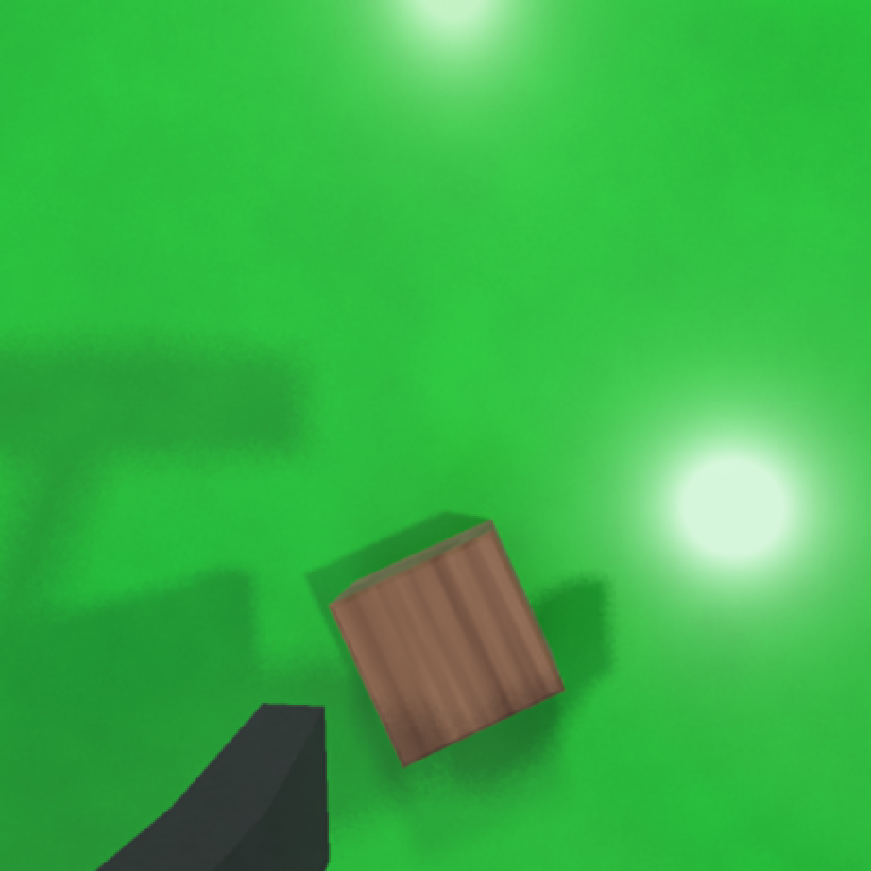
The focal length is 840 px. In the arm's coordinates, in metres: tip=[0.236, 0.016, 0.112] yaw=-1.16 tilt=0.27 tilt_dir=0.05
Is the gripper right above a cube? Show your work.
Cube: at (446, 643)
Spot straight below the gripper: (559, 635)
Offset right in the picture: about -0.027 m
Offset up in the picture: about 0.005 m
Picture right, in the arm's axes = (cos(yaw), sin(yaw)) = (cos(-1.16), sin(-1.16)) = (0.399, -0.917)
Picture up, in the arm's axes = (-sin(yaw), cos(yaw)) = (0.917, 0.399)
Move = offset right * picture right + offset up * picture up = -0.027 * (0.399, -0.917) + 0.005 * (0.917, 0.399) = (-0.006, 0.027) m
Target = tip + move = (0.236, 0.016) + (-0.006, 0.027) = (0.230, 0.043) m
Length of the move = sqrt((-0.006)^2 + 0.027^2) = 0.028 m
Lined up (within 0.02 m)? 0.028 >= 0.02, so no
